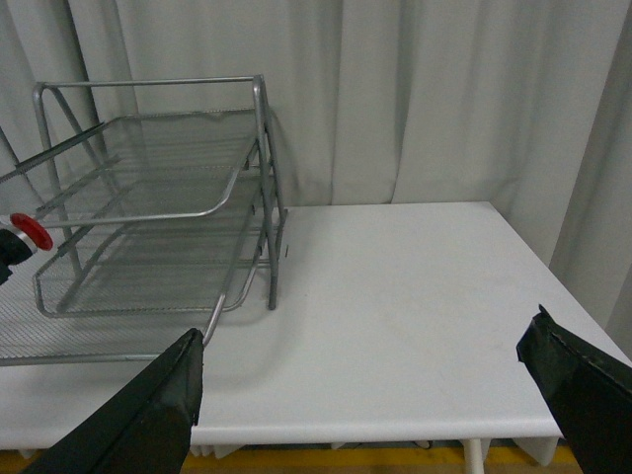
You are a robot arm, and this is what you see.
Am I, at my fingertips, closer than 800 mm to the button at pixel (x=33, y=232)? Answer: Yep.
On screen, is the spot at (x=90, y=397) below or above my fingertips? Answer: Below.
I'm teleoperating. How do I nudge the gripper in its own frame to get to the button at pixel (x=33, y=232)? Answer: Left 250 mm; down 89 mm; forward 214 mm.
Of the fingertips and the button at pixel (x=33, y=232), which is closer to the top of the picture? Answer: The button at pixel (x=33, y=232).
